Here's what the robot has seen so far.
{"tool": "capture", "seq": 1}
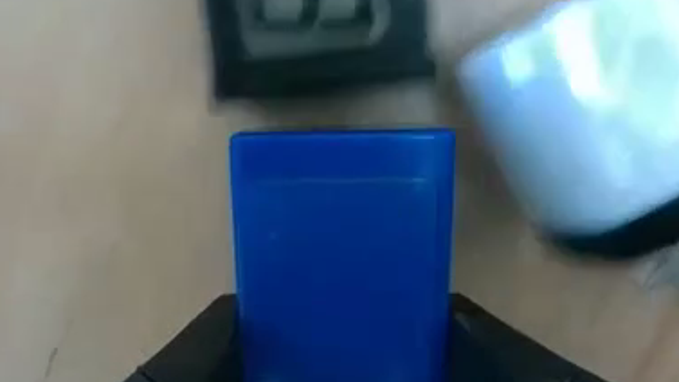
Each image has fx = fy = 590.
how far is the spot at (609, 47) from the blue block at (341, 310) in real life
52 mm.
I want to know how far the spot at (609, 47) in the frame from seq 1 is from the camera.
74 mm.
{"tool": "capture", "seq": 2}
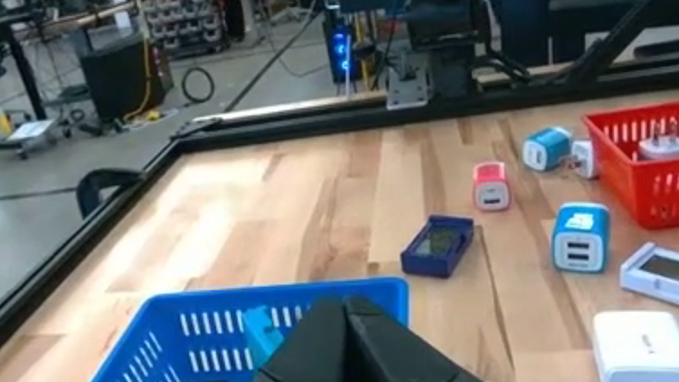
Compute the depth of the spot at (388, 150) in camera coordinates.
659 mm.
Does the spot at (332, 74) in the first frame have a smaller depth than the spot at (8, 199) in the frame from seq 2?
Yep.
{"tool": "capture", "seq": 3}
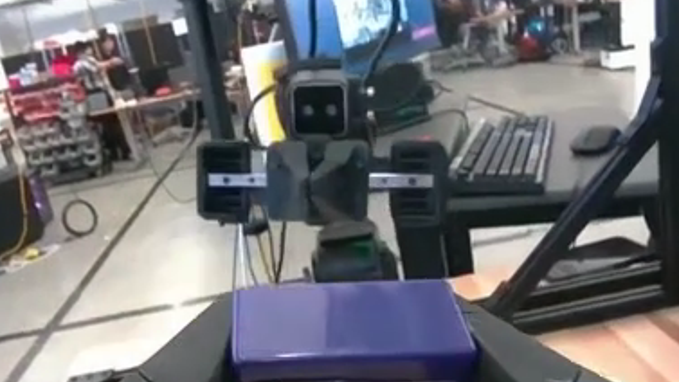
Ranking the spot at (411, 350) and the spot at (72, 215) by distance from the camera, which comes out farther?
The spot at (72, 215).
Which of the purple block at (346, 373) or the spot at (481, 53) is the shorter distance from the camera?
The purple block at (346, 373).
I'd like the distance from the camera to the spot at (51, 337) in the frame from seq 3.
2675 mm.
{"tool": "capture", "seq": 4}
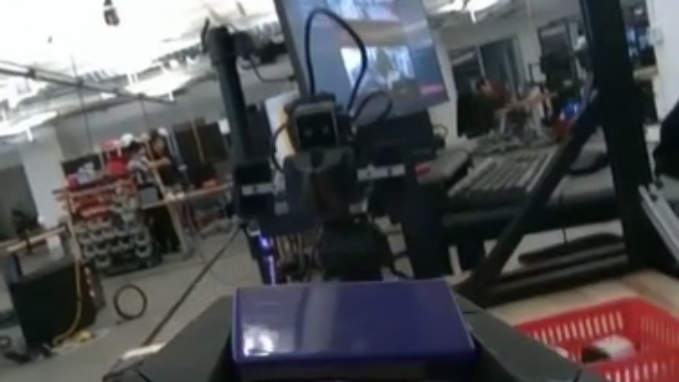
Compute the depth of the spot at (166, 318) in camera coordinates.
3976 mm.
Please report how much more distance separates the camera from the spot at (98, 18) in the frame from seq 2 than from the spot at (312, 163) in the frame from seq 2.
3842 mm.
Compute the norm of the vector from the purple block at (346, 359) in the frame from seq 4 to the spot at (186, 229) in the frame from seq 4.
5272 mm.
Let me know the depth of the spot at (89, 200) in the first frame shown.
106 mm.
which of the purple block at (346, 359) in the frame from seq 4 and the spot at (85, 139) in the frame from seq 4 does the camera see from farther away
The spot at (85, 139) in the frame from seq 4.
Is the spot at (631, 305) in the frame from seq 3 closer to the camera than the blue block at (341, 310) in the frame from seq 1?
Nope.
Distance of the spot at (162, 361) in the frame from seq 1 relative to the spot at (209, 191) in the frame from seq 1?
40 mm.
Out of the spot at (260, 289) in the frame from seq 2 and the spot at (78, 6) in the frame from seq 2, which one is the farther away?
The spot at (78, 6) in the frame from seq 2.
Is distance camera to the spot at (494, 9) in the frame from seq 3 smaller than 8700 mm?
Yep.
